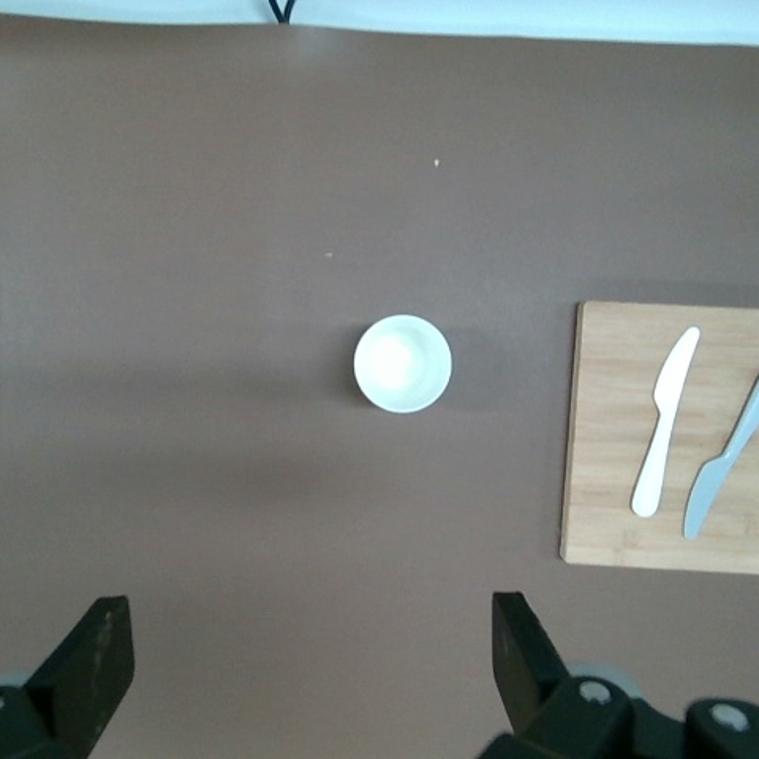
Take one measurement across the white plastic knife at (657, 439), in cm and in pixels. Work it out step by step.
Actual span ≈ 16.6 cm
Opposite edges: (639, 514), (684, 333)
Apparent span = √((684 − 639)² + (514 − 333)²) = 187 px
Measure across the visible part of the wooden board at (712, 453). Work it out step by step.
Actual span ≈ 23.5 cm
Opposite edges: (706, 569), (720, 309)
Apparent span = √((720 − 706)² + (569 − 309)²) = 260 px
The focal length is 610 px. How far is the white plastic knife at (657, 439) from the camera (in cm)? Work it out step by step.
Depth = focal length × actual span ÷ apparent span = 610 × 16.6 ÷ 187 = 54.1 cm
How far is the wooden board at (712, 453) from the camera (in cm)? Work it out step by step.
Depth = focal length × actual span ÷ apparent span = 610 × 23.5 ÷ 260 = 55.1 cm
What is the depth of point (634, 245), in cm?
54.9
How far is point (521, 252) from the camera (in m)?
0.552
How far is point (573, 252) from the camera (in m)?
0.551
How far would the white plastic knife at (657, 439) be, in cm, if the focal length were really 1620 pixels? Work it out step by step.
Depth = focal length × actual span ÷ apparent span = 1620 × 16.6 ÷ 187 = 143.8 cm
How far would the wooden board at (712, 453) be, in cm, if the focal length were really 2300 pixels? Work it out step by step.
Depth = focal length × actual span ÷ apparent span = 2300 × 23.5 ÷ 260 = 207.9 cm
